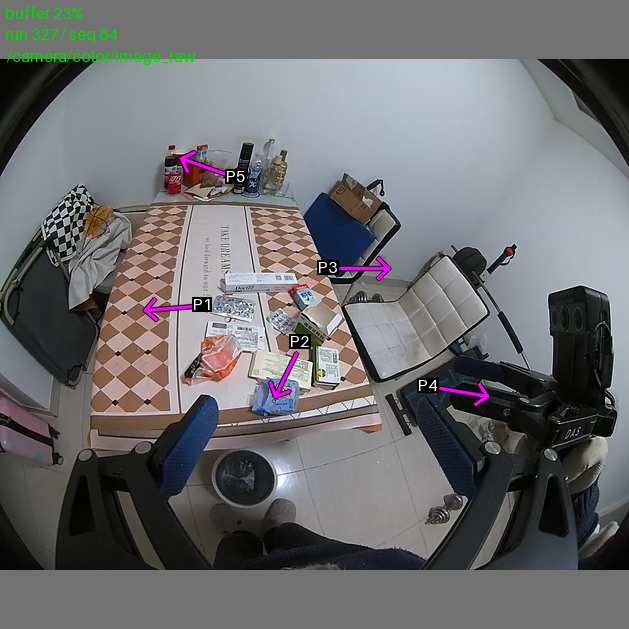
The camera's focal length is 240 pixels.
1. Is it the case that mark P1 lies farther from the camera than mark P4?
yep
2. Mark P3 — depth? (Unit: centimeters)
approximately 203.7 centimeters
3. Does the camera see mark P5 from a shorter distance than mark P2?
nope
